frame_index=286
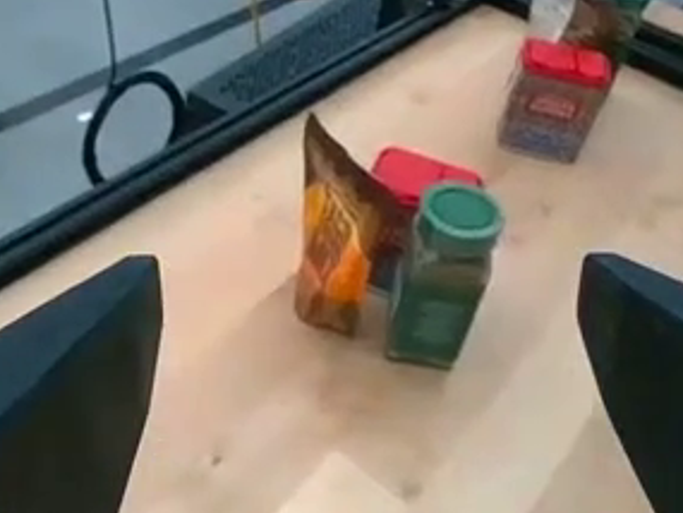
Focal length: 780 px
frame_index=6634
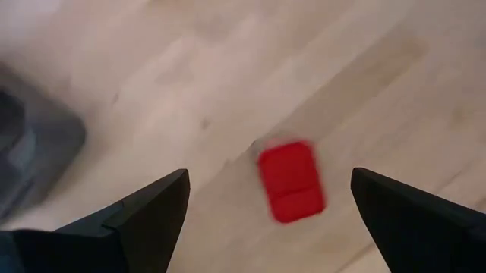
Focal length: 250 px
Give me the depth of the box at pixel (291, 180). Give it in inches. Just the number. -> 8.0
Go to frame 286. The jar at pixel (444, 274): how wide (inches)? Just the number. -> 1.7
